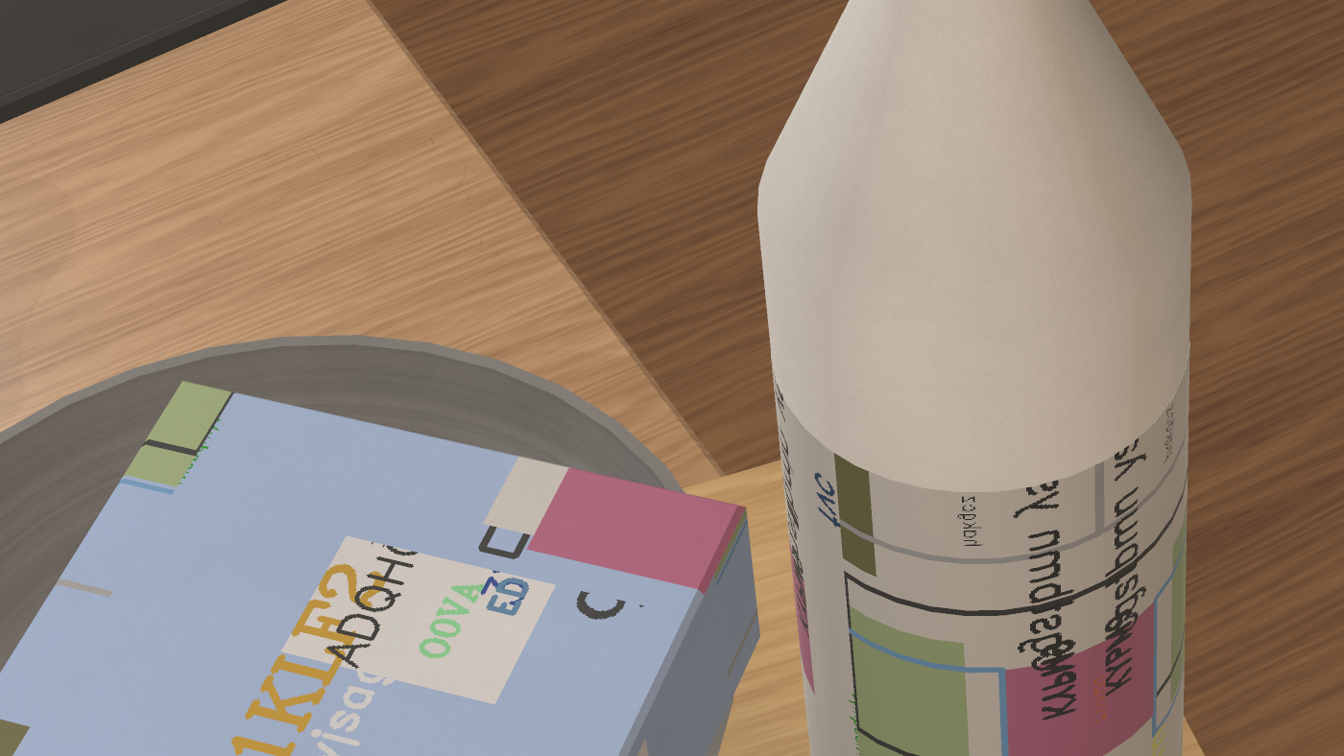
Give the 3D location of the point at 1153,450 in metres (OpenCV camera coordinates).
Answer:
(0.086, 0.013, 0.668)

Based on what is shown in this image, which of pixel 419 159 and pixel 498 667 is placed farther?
pixel 419 159

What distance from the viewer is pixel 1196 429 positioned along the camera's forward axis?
2.008 m

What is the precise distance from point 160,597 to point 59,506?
37.9 cm

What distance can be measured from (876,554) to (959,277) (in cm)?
7.2

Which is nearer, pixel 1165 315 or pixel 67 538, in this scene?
pixel 1165 315

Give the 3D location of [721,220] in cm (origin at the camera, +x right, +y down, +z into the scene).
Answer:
(2.8, -9.1, 215.3)

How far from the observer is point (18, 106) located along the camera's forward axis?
976 mm

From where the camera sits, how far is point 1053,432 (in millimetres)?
647

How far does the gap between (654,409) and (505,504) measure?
41.9cm

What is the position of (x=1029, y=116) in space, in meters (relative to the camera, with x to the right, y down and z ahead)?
(0.059, -0.043, 0.615)

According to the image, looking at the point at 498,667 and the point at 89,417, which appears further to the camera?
the point at 89,417

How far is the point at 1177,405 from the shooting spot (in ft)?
2.204

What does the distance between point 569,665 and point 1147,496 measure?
0.247m

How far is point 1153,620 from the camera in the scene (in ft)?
2.305

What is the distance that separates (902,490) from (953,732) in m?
0.067

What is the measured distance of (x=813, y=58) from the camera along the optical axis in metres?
2.243

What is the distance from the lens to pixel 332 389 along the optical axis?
841 millimetres

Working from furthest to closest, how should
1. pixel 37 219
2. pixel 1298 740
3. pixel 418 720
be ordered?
pixel 1298 740 → pixel 37 219 → pixel 418 720

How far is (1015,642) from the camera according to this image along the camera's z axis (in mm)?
685

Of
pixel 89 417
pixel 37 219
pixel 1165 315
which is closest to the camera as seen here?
pixel 1165 315

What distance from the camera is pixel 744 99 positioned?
2.222m

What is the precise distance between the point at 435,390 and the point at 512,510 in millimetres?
370
